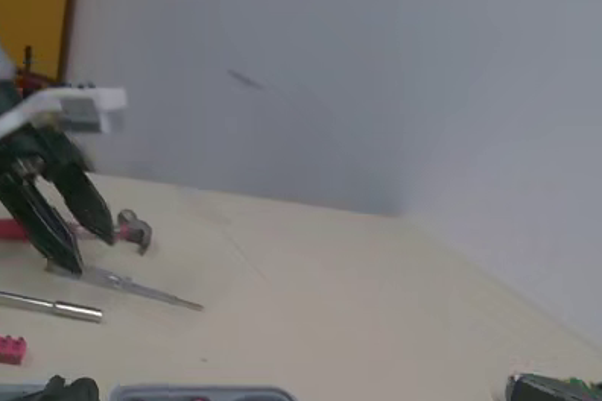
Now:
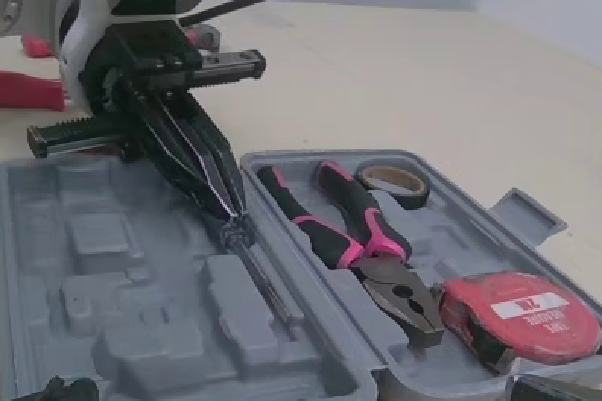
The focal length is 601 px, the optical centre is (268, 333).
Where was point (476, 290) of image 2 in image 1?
out of view
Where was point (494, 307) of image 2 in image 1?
out of view
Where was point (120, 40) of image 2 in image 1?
moved
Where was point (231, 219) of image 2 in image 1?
out of view
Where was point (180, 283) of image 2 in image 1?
out of view
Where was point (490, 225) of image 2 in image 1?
out of view
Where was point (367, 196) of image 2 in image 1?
out of view
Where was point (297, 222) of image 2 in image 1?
out of view
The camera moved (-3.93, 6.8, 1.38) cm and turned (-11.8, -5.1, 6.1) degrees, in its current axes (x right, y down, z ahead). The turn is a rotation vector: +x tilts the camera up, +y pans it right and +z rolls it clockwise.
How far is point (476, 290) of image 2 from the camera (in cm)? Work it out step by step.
Same point in image 1: out of view, so can't triangulate
Estimated depth ≈ 26.5 cm
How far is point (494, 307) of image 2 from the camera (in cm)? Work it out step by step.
Same point in image 1: out of view, so can't triangulate
Estimated depth ≈ 25.6 cm
